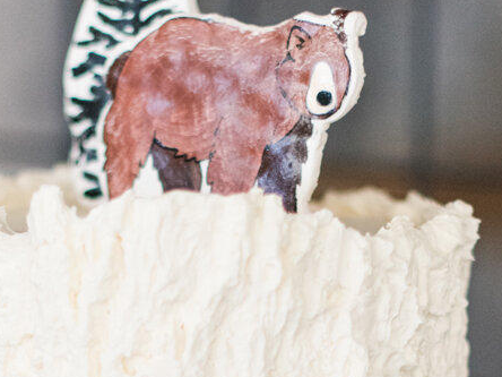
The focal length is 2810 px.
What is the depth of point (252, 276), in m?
0.777
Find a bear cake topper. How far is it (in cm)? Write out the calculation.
Location: (199, 83)
Endpoints: (70, 45), (338, 117)
Apparent size = sqrt((338 - 70)^2 + (117 - 45)^2) = 278 px
Physical size: about 8.0 cm
Depth = focal length * physical size / apparent size = 2810 * 8.0 / 278 = 80.9 cm
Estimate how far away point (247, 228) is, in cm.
77.2
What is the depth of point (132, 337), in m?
0.782
